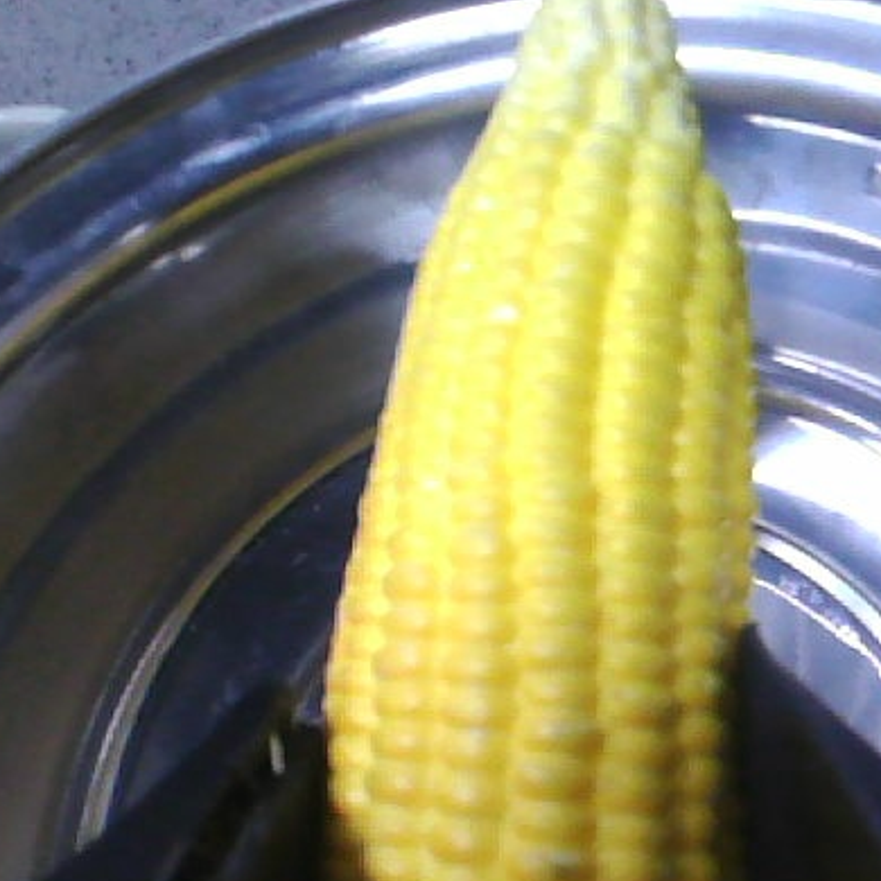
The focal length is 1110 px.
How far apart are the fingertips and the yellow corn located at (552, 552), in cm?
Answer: roughly 2.8 cm
